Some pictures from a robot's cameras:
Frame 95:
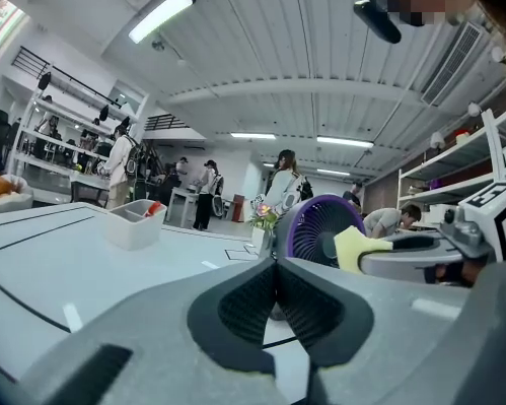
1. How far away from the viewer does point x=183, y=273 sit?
about 0.9 ft
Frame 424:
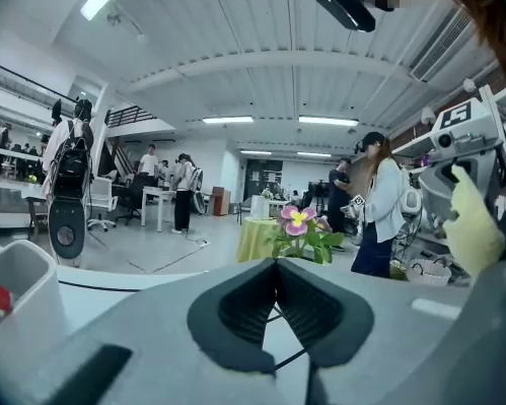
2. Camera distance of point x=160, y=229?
about 9.4 ft
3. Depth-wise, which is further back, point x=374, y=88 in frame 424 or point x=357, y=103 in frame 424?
point x=357, y=103 in frame 424
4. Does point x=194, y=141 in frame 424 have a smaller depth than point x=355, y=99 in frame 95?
no
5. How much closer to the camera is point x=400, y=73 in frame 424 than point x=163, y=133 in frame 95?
14.1 ft
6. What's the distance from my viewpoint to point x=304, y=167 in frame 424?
about 14.6 ft
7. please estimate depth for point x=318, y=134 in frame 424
about 12.8 ft
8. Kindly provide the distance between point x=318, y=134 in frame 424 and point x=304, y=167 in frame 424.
about 3.6 ft
